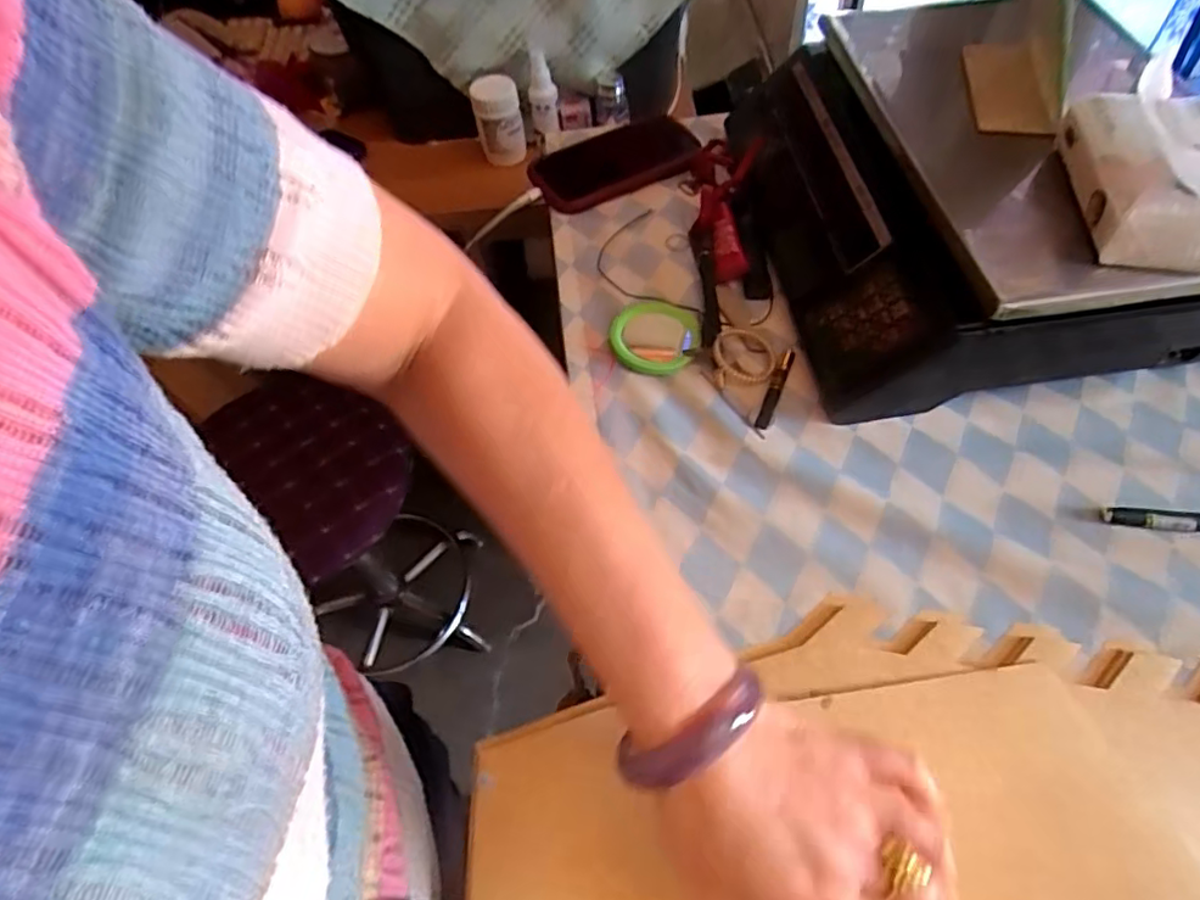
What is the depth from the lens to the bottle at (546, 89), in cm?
82.4
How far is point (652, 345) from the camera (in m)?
0.511
